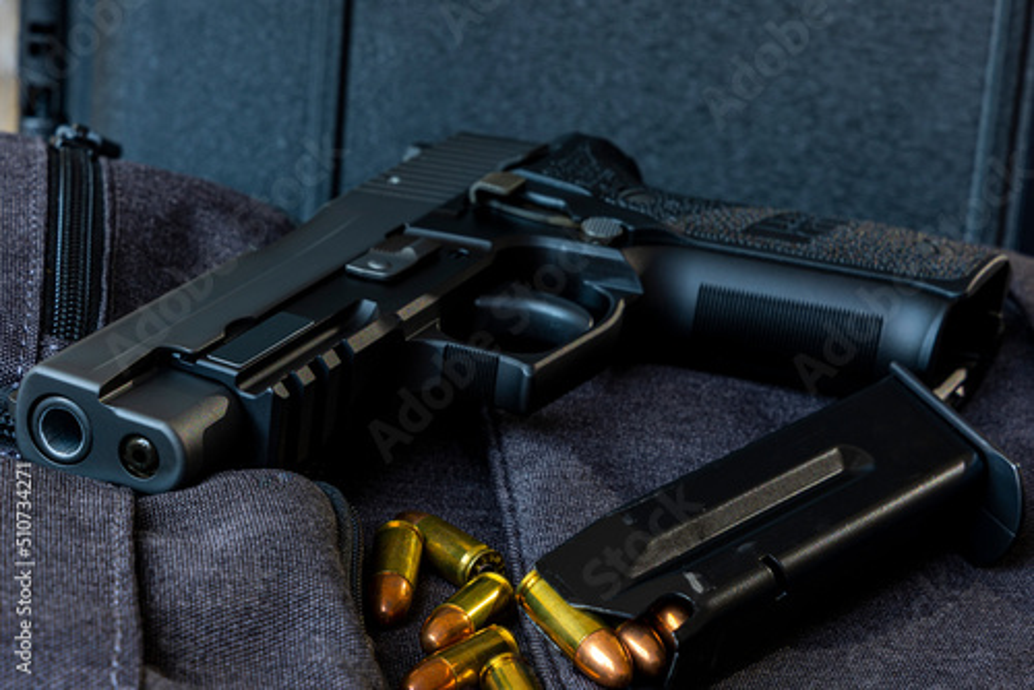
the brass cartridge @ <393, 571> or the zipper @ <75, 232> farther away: the zipper
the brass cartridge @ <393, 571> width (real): 0.9cm
